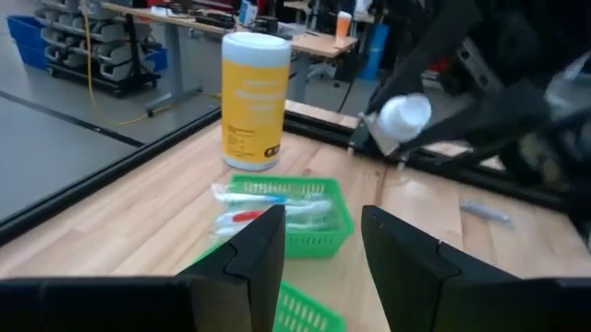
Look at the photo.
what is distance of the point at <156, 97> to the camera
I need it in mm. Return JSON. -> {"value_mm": 2799}
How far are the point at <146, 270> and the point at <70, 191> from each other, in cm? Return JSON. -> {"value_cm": 17.4}
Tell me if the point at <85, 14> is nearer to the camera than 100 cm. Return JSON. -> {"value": false}
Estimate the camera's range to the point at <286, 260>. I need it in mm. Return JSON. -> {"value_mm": 377}
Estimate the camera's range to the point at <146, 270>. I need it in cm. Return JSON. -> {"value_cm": 34.0}
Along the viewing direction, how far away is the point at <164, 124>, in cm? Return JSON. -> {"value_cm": 239.0}
